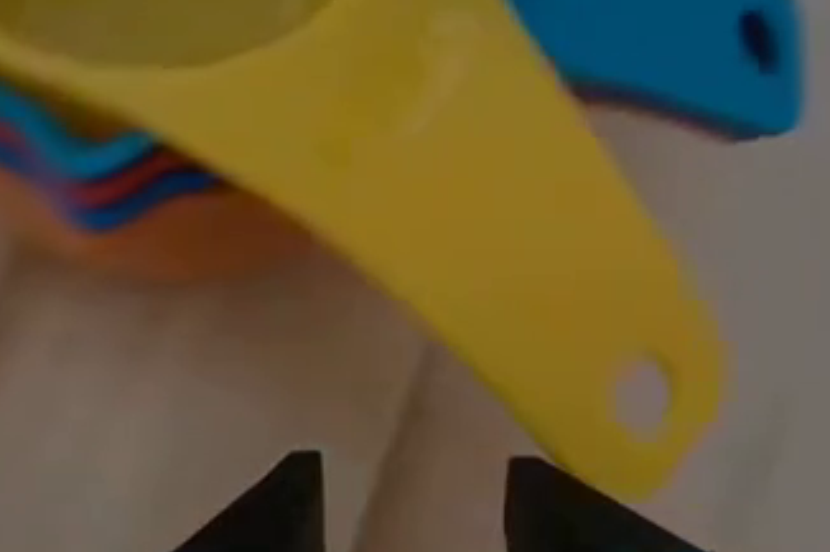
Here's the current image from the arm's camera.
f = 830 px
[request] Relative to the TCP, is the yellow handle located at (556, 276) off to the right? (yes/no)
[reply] Yes.
